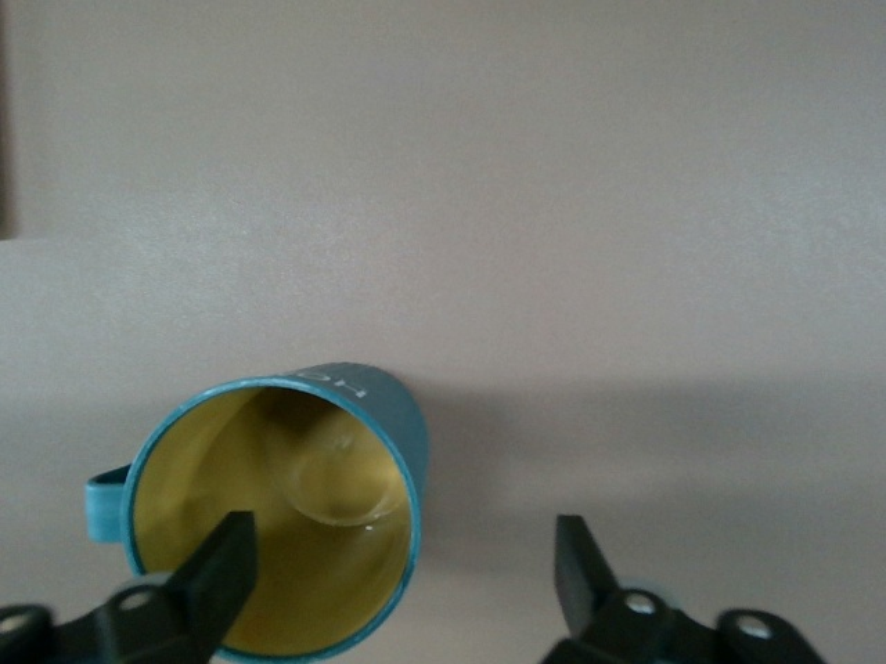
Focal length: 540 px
(1) The distance from the gripper fingertips to the cup is what?
A. 14.5 centimetres B. 9.1 centimetres C. 5.7 centimetres D. 23.1 centimetres
Solution: B. 9.1 centimetres
(2) How far from the camera would you say the handle is?
A. 16.2 centimetres B. 8.3 centimetres
Solution: A. 16.2 centimetres
(3) right of the claw: the handle?
A. No B. Yes
Solution: A. No
